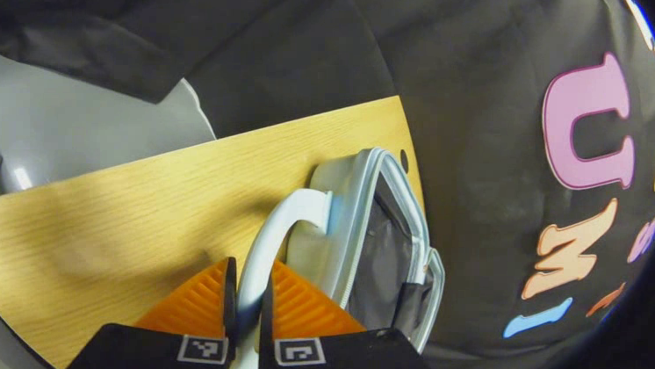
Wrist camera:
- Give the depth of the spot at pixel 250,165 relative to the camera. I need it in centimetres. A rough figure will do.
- Close to 19 cm.
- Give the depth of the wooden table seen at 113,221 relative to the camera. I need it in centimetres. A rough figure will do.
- Close to 10 cm.
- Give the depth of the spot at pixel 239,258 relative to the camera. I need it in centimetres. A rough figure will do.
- Close to 17 cm.
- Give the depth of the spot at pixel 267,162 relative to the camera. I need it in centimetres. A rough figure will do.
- Close to 20 cm.
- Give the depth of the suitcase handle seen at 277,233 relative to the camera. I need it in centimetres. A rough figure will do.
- Close to 14 cm.
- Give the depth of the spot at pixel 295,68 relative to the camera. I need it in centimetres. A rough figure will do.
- Close to 70 cm.
